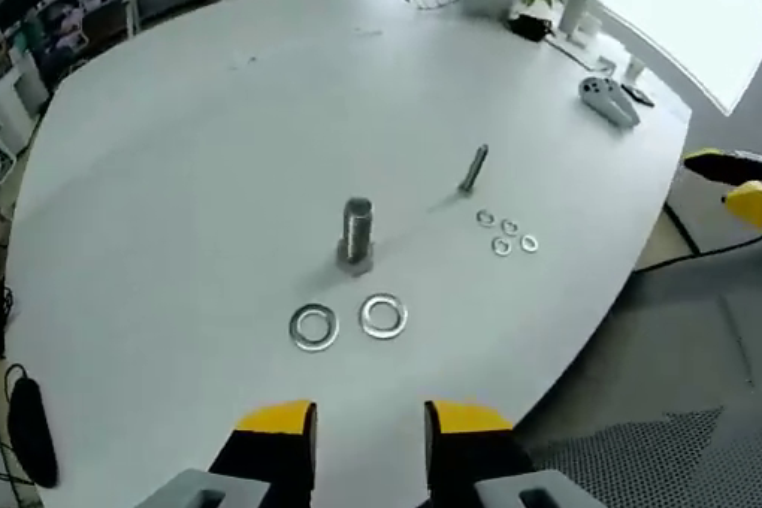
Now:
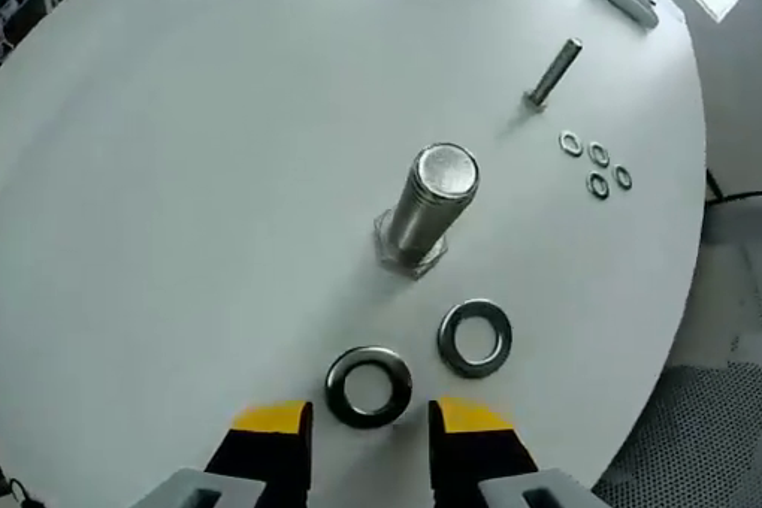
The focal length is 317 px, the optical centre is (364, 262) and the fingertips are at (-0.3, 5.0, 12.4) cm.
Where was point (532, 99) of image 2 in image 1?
[463, 187]
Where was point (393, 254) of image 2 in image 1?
[343, 260]
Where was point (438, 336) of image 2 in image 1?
[360, 310]
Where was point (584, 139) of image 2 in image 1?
[499, 217]
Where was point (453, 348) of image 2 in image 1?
[368, 319]
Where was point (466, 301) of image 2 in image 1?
[382, 293]
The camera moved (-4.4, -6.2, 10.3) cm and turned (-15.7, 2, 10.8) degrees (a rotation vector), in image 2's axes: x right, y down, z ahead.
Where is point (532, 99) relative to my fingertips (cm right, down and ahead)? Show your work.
Same point in image 1: (463, 187)
Lens distortion: too large to triangulate
Depth by eye: about 16.6 cm
Right of the camera: about 11.0 cm
Down from the camera: about -10.7 cm
Offset = (right, down, depth) - fingertips = (11.0, -10.7, 16.6) - (-0.3, 5.0, 12.4) = (11.3, -15.7, 4.2) cm
If I closed now, would that point be between the fingertips? no
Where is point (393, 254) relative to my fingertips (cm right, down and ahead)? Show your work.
Same point in image 1: (343, 260)
Lens distortion: small
Corrected for the turn = (343, 260) rotated by (15.7, -2, -10.8) degrees = (322, 176)
Parallax in y = 176 - 254 = -78 px
Pixels from centre = 176 - 262 = -86 px
Depth = (focal length * move down - pixels from centre * move ahead) / parallax = (317 * (-6.2) - (-86) * 10.3) / (-78) = (-1965.4 - (-885.8)) / (-78) = -1079.6 / (-78) = 13.8 cm
Right of the camera = (x - centre x) * depth / focal length = (393 - 364) * 13.8 / 317 = 1.3 cm
Down from the camera = (y - centre y) * depth / focal length = (254 - 262) * 13.8 / 317 = -0.3 cm
Offset = (right, down, depth) - fingertips = (1.3, -0.3, 13.8) - (-0.3, 5.0, 12.4) = (1.6, -5.3, 1.4) cm
If I closed now, would that point be between the fingertips? no
